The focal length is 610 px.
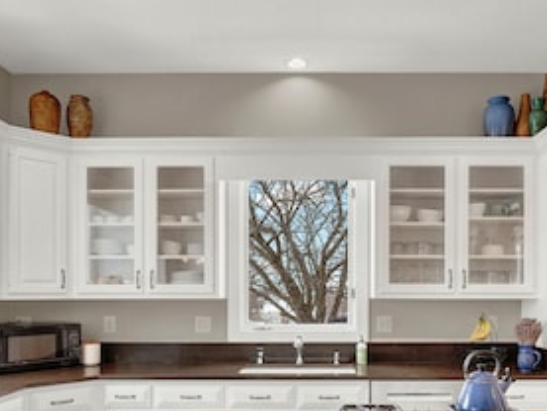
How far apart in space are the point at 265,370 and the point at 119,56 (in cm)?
221

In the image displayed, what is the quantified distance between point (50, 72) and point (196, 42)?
1227mm

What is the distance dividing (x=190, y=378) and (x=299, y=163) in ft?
5.04

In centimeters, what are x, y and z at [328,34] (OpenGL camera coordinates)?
(33, 98, -369)

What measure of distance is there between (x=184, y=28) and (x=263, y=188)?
1198 mm

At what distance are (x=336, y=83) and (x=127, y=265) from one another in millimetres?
1893

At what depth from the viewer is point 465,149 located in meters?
3.94

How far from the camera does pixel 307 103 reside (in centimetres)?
434

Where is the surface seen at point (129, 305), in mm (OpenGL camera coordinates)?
(-993, -704, -4226)

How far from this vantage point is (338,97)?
14.2 feet

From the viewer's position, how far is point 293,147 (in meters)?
4.04

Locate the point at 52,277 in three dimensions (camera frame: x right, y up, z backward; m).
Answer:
(-1.39, -0.47, -3.89)

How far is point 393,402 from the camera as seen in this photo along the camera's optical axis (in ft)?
11.4

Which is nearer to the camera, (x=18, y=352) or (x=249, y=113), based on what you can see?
(x=18, y=352)

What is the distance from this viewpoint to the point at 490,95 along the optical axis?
4.25 meters

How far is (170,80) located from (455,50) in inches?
75.7

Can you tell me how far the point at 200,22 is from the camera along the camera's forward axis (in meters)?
3.59

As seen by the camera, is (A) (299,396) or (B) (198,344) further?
(B) (198,344)

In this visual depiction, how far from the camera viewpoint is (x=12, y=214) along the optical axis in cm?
377

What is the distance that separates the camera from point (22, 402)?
10.7ft
